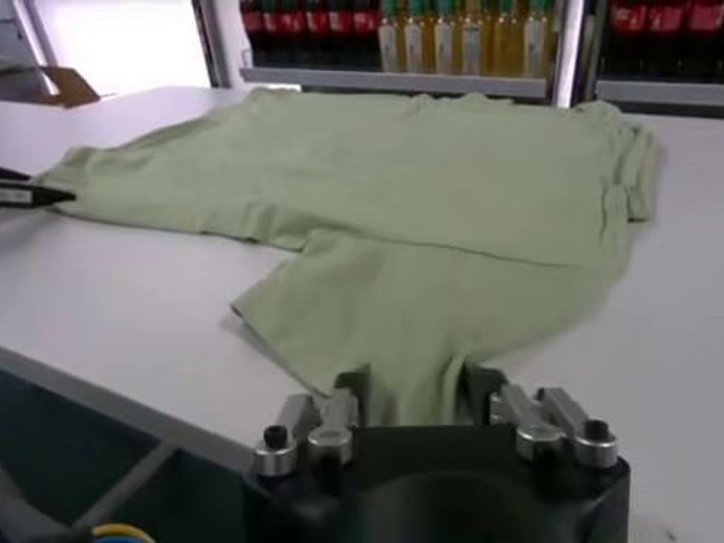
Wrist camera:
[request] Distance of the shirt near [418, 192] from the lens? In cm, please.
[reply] 41.4 cm from the camera.
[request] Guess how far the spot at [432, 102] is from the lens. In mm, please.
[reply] Maybe 643 mm.
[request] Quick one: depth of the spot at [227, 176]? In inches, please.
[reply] 19.0 in or so.
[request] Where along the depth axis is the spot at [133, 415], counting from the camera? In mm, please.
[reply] Around 253 mm.
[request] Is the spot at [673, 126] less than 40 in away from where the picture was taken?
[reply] Yes.
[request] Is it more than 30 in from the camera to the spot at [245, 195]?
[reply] No.
